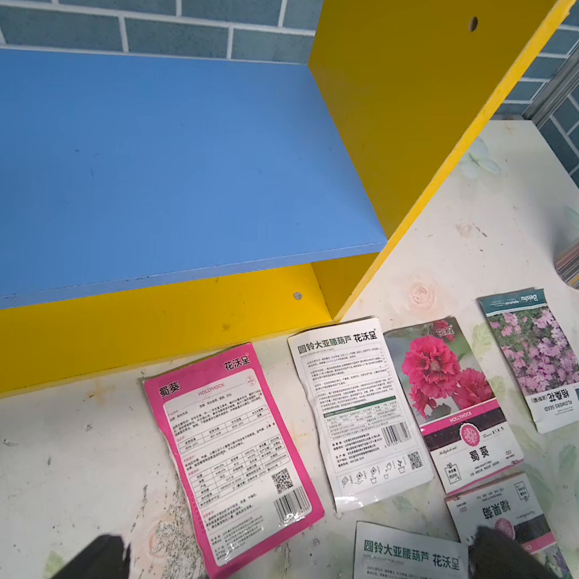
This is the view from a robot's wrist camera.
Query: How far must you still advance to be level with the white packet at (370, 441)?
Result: Still 223 mm.
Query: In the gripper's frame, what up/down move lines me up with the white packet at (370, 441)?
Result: Shift 176 mm down.
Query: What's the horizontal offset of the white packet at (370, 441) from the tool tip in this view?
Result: About 73 mm right, I think.
